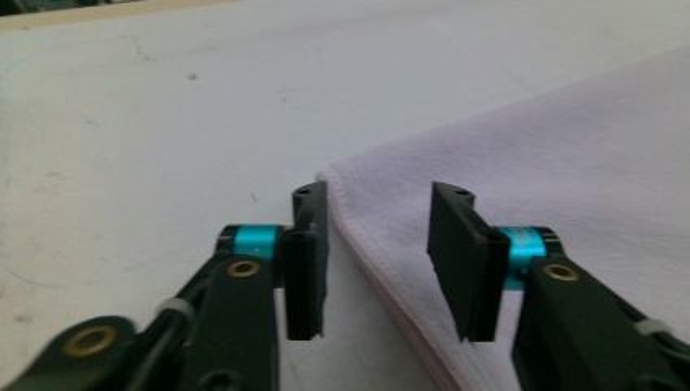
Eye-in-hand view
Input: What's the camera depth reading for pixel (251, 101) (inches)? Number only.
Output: 7.7
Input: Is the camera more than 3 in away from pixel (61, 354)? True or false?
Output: false
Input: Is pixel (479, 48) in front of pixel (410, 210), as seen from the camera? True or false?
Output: false
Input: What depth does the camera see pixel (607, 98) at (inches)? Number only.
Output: 9.0
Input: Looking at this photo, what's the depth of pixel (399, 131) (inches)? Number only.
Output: 7.5
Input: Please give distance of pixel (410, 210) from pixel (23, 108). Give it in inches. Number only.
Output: 7.9
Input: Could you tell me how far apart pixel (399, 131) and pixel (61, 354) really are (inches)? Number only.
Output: 6.5
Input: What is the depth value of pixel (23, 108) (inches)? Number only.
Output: 7.0
